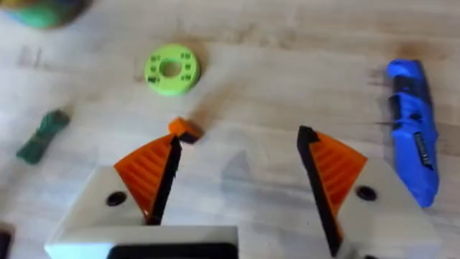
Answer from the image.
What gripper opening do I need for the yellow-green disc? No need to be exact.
88 mm
